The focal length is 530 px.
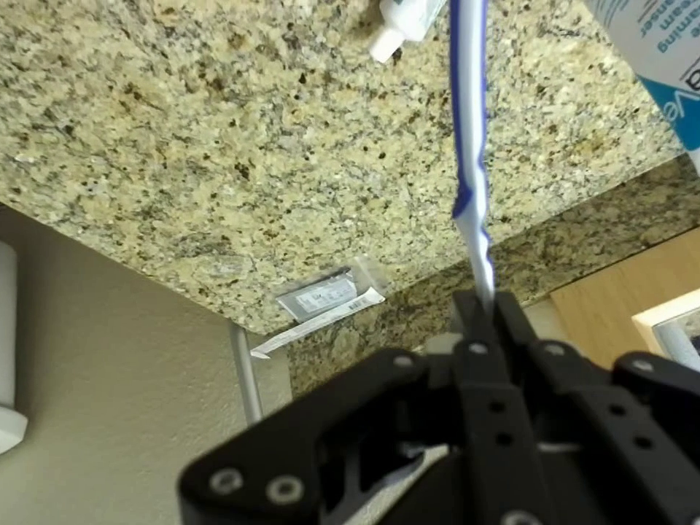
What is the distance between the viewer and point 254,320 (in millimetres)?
626

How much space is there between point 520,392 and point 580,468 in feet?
0.056

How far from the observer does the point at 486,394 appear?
0.100m

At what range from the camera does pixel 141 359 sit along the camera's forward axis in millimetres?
909

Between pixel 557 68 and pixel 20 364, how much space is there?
1087 millimetres

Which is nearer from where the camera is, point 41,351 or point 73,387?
point 73,387

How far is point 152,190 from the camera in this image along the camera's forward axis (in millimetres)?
442

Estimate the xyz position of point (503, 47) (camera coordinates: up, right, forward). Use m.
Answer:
(0.156, 0.111, 0.381)

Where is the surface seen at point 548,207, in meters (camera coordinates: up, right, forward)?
(0.057, 0.206, 0.542)

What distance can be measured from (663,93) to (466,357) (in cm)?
19.5

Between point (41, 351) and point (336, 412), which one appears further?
point (41, 351)

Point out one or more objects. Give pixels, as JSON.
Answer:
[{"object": "handle", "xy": [467, 109]}]

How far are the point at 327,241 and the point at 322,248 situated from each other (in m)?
0.011

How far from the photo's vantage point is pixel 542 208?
54.2cm

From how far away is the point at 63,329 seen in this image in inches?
41.60

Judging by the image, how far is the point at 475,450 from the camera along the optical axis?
0.276ft

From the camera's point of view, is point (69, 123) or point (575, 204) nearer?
point (69, 123)

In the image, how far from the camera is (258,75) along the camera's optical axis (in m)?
0.373
